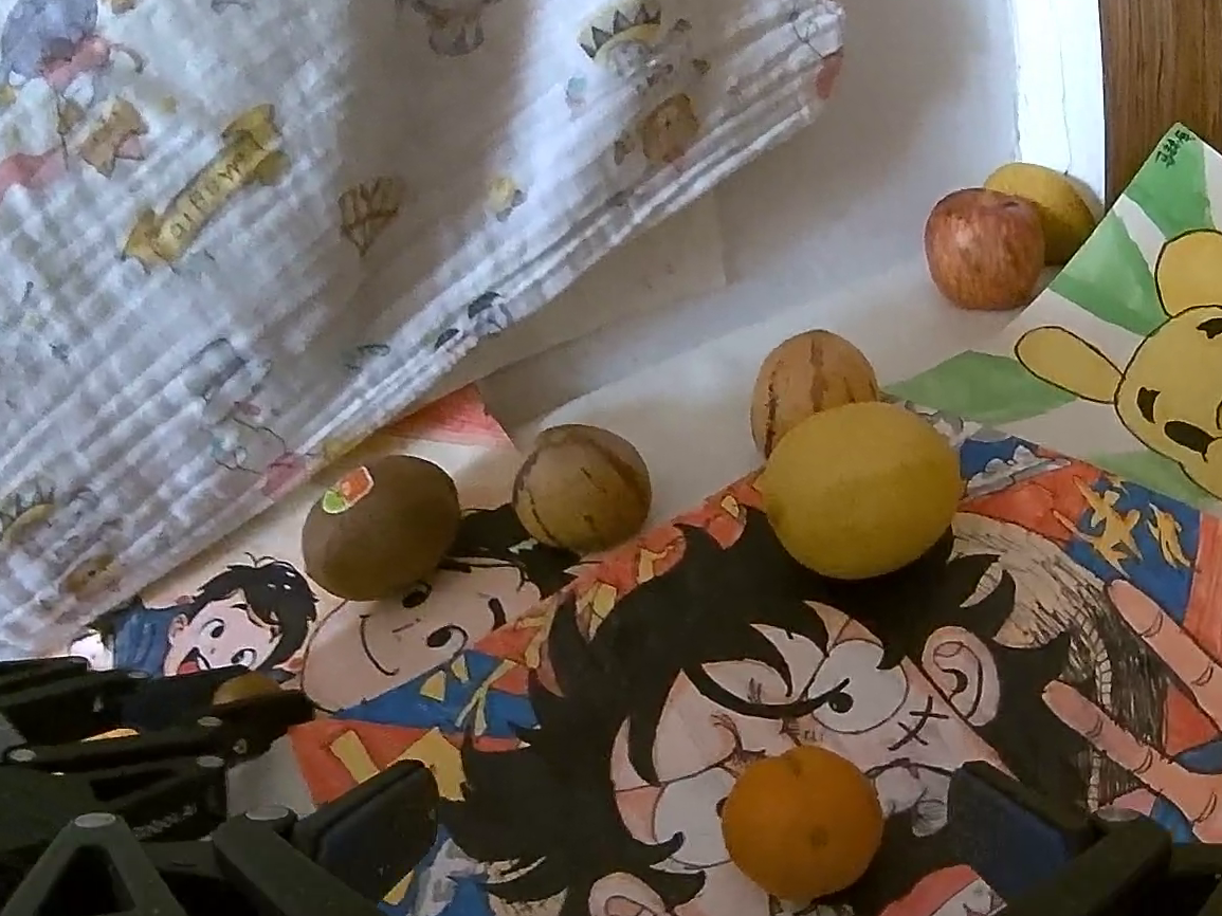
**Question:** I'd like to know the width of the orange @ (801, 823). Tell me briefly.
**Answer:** Maybe 4 centimetres.

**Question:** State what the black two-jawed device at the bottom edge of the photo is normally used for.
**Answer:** It is normally used to grasp and move objects.

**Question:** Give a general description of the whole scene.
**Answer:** Several fruits rest on a surface covered with colorful cartoon-style drawings and white paper. A light, crinkled cloth with printed pictures covers the upper left. Black gripper parts reach in from the bottom.

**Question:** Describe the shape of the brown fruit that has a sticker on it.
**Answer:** Oval, like an egg

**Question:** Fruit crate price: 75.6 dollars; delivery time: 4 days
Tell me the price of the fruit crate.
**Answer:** 75.6 dollars

